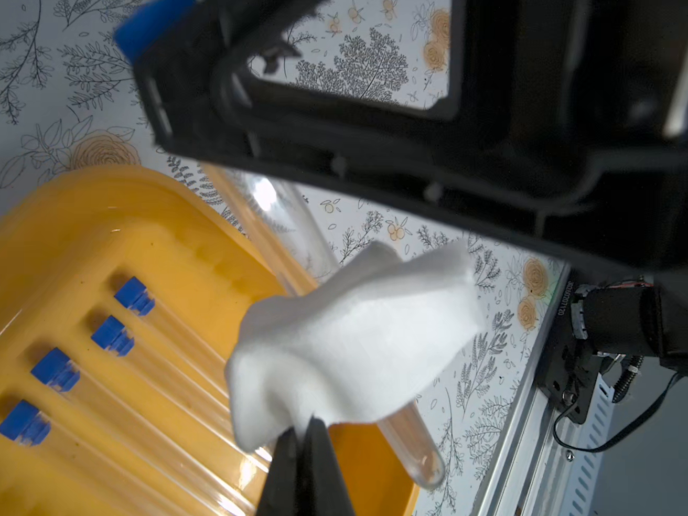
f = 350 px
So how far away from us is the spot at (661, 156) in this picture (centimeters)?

Roughly 4.6 centimeters.

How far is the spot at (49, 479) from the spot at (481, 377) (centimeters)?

32.5 centimeters or so.

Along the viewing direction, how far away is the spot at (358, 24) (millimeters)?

Close to 324 millimeters.

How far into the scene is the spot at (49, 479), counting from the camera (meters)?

It's about 0.168 meters away.

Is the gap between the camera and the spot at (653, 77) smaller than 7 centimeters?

Yes

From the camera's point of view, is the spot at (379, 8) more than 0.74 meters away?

No

